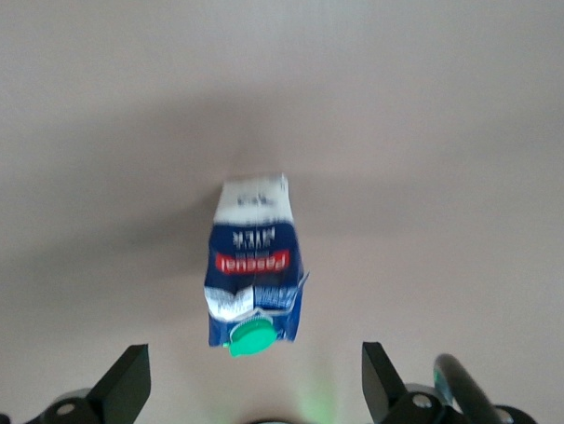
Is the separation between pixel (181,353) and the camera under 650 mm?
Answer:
yes
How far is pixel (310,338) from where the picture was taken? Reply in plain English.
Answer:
Approximately 523 mm.
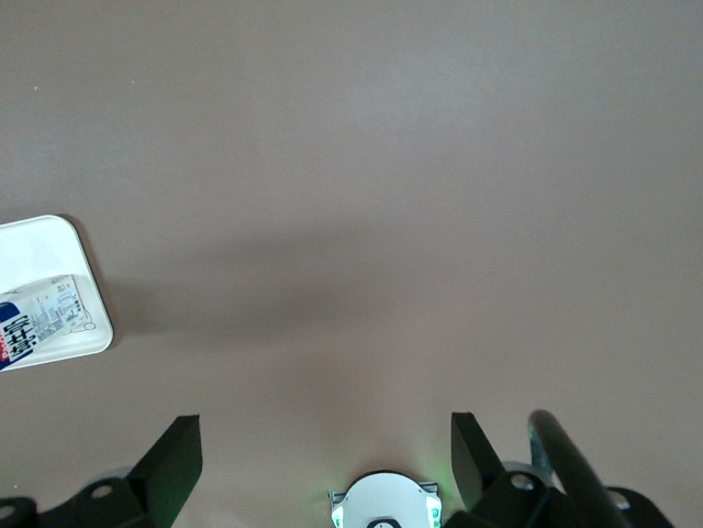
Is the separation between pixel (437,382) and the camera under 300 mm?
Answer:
no
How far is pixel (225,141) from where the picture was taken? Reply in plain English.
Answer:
Approximately 583 mm.
